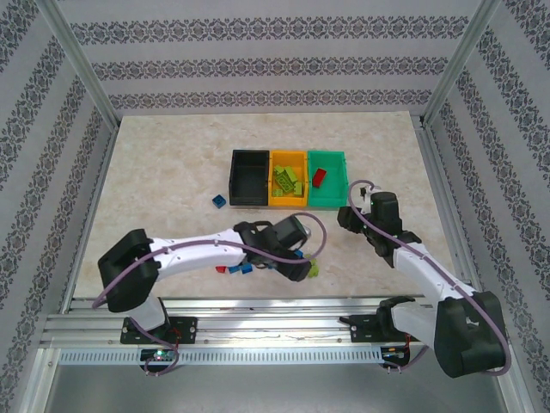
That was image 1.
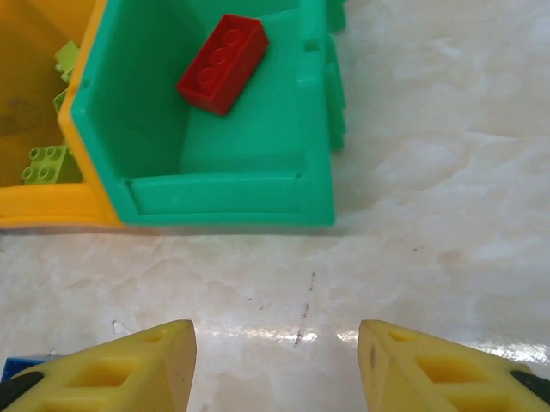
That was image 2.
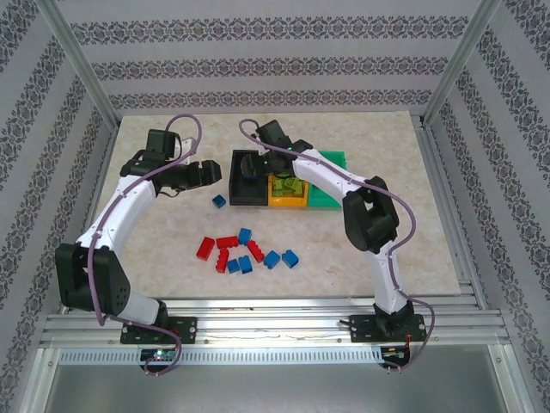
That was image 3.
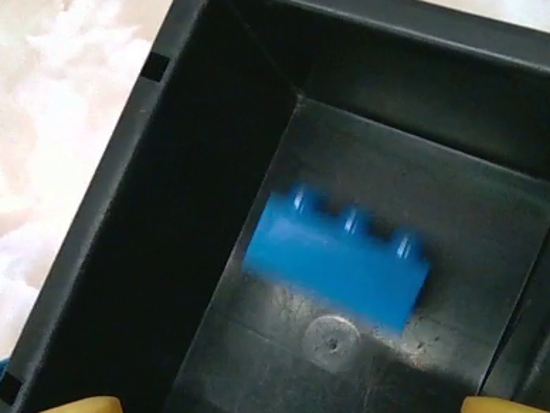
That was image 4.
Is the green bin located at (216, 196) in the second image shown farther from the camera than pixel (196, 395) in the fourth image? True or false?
false
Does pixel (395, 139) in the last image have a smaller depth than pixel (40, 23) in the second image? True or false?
true
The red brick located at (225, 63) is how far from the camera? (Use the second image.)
~0.215 metres
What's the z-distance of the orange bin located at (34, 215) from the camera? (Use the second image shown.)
~0.215 metres
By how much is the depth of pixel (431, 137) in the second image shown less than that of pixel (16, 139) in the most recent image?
0.074 metres
